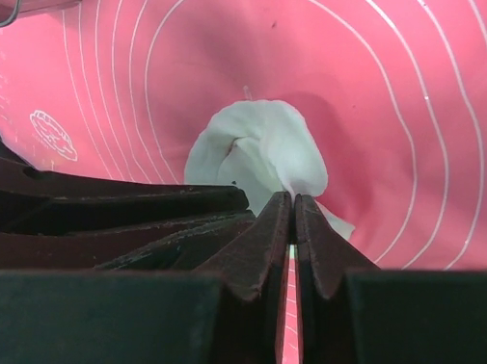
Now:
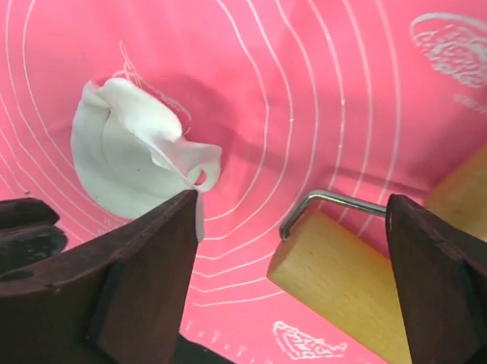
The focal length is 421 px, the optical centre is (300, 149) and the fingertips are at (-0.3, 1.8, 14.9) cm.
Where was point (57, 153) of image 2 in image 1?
[169, 175]
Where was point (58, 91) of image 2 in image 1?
[178, 117]
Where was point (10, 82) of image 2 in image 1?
[130, 100]
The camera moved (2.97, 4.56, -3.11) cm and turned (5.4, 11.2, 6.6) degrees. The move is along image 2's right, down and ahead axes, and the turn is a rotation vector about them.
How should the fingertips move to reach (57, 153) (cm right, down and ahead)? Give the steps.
In image 1: (169, 175)
Lens distortion: small
Without the rotation = (169, 175) rotated by (-5.4, -11.2, -6.6) degrees = (76, 241)
Parallax in y = 241 - 153 = 88 px
Pixels from centre = 241 - 149 = 92 px
Depth = (focal length × move down - pixels from centre × move ahead) / parallax = (421 × 4.56 - 92 × (-3.11)) / 88 = (1919.76 - (-286.12)) / 88 = 2205.88 / 88 = 25.1 cm
Right of the camera ≈ -14.7 cm
Down from the camera ≈ 0.2 cm
From the fingertips = (right, down, depth) - fingertips = (-14.7, 0.2, 25.1) - (-0.3, 1.8, 14.9) = (-14.4, -1.6, 10.2) cm
Between the fingers? no
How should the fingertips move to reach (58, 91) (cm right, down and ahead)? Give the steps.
In image 1: (178, 117)
Lens distortion: small
Without the rotation = (178, 117) rotated by (-5.4, -11.2, -6.6) degrees = (82, 176)
Parallax in y = 176 - 91 = 85 px
Pixels from centre = 176 - 149 = 27 px
Depth = (focal length × move down - pixels from centre × move ahead) / parallax = (421 × 4.56 - 27 × (-3.11)) / 85 = (1919.76 - (-83.97)) / 85 = 2003.73 / 85 = 23.6 cm
Right of the camera ≈ -13.8 cm
Down from the camera ≈ -3.3 cm
From the fingertips = (right, down, depth) - fingertips = (-13.8, -3.3, 23.6) - (-0.3, 1.8, 14.9) = (-13.5, -5.1, 8.7) cm
Between the fingers? no
